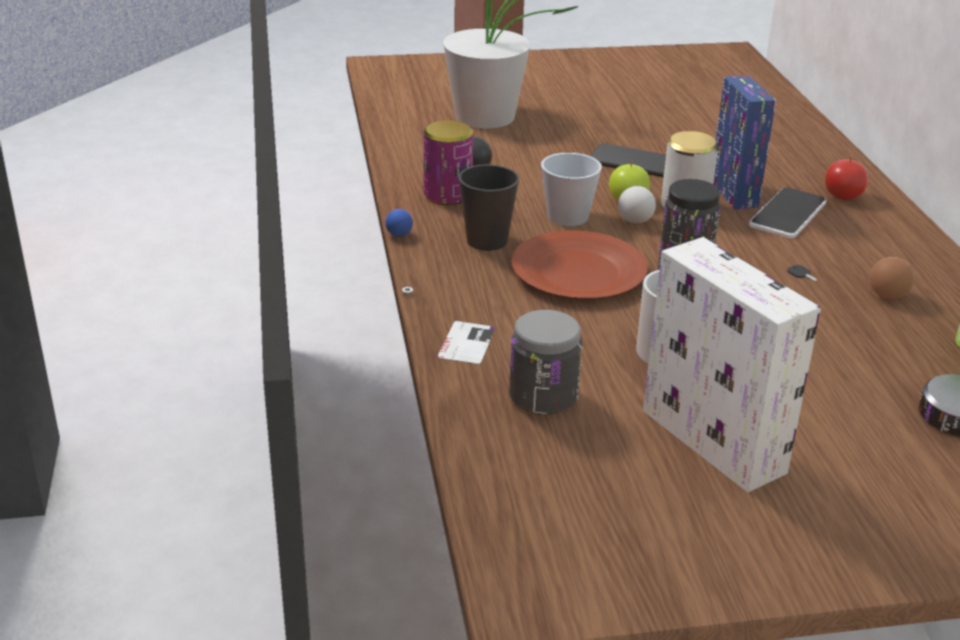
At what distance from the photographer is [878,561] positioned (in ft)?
4.001

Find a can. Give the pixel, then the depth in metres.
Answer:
(446, 160), 1.814 metres

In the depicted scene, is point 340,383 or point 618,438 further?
point 340,383

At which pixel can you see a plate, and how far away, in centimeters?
[579, 264], 170.5 centimeters

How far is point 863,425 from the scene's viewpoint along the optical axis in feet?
4.626

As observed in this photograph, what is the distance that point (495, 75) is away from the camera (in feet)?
6.694

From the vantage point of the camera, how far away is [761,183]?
72.91 inches

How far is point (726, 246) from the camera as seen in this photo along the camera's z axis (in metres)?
1.767

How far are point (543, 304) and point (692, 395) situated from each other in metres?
0.336

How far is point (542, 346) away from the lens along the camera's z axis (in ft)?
4.467

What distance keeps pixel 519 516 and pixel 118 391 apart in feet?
5.087

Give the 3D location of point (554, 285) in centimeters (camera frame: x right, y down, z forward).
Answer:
(10.0, -4.6, 164.7)

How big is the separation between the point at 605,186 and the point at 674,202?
339mm

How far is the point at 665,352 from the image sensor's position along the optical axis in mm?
1355

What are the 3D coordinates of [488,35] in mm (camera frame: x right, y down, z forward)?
(14, -481, 2069)

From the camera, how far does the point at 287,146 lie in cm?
365.8

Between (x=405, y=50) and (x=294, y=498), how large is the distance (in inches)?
141.32

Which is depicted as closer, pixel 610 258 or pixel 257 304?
pixel 610 258

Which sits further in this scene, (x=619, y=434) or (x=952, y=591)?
(x=619, y=434)
